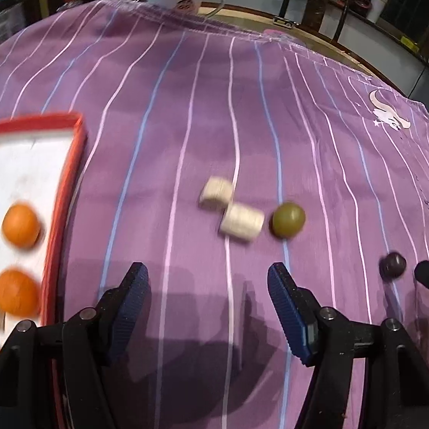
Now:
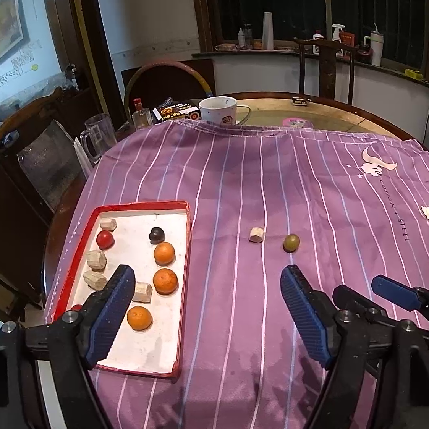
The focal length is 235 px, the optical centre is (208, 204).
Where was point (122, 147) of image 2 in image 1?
[17, 39]
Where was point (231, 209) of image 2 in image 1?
[167, 133]
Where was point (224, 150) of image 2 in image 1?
[173, 44]
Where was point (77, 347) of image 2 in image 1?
on the gripper
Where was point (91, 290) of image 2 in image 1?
out of view
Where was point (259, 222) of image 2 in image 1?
[224, 166]
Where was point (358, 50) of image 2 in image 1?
[356, 0]
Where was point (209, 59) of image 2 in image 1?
out of view
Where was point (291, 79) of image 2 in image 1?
[269, 8]
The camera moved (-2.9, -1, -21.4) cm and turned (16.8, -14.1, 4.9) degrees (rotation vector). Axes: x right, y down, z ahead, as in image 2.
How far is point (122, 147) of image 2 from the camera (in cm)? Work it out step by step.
Same point in image 1: (17, 39)
Lens distortion: too large to triangulate
Depth ~ 52.6 cm
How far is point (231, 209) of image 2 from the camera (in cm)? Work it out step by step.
Same point in image 1: (167, 133)
Lens distortion: small
With the camera's turn undone = (167, 133) rotated by (-16.8, 14.1, -4.9) degrees = (223, 206)
Shift in x = 223 - 231 = -8 px, too small to triangulate
Depth ~ 43.0 cm
